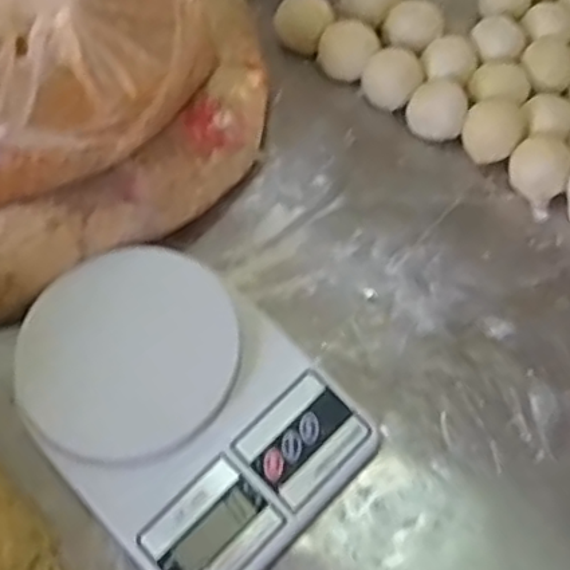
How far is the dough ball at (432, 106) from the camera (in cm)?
57.1
